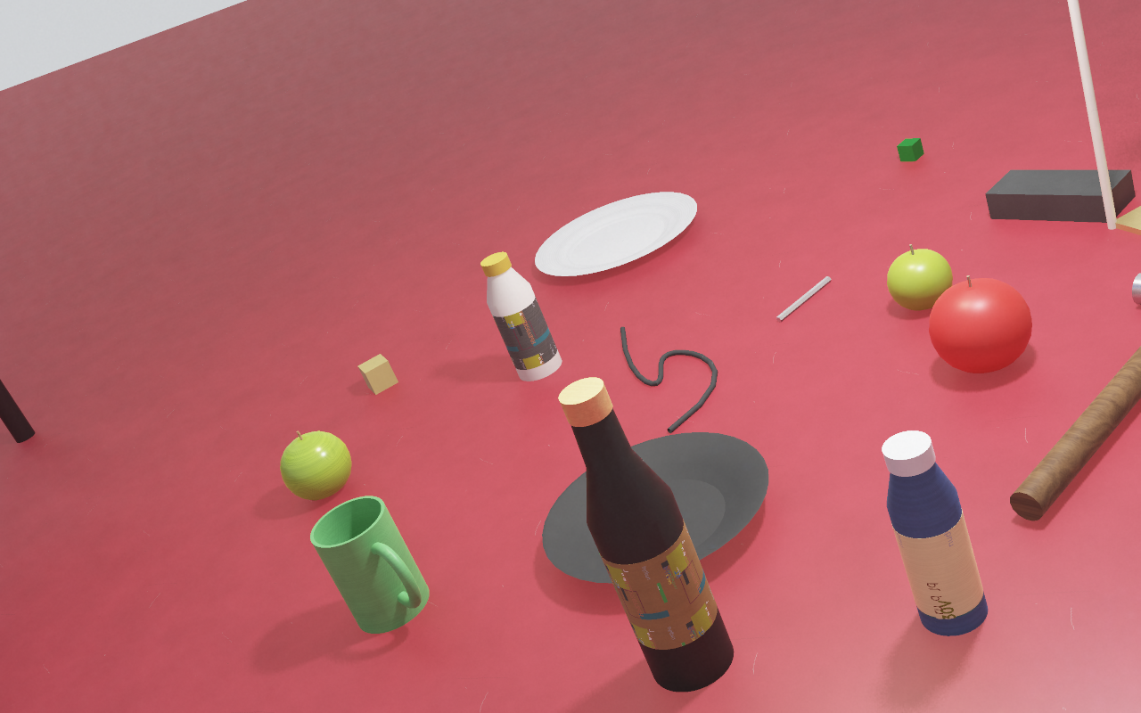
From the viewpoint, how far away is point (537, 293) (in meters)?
1.537

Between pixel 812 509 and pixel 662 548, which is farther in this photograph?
pixel 812 509

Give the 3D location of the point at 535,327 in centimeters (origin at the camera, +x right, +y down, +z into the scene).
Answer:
(-3.7, -3.1, 130.9)

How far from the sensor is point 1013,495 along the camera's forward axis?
86.5 cm

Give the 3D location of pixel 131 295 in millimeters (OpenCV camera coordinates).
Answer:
(-779, -108, 2187)

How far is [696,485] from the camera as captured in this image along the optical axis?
1.046 m

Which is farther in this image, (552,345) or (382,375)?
(382,375)

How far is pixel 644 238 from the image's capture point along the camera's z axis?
155.9 cm

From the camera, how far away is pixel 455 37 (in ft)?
10.484

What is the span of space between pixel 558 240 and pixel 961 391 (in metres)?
0.717

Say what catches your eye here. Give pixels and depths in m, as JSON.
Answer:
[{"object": "block", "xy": [1057, 195], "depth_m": 1.210}]

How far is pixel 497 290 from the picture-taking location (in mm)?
1291

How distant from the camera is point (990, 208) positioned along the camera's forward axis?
127.3 cm

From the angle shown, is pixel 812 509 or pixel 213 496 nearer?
pixel 812 509

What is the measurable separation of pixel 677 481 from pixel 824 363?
0.199 meters

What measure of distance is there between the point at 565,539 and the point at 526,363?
0.335m

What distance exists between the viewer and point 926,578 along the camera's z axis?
0.783m

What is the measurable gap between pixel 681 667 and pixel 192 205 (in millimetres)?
2062
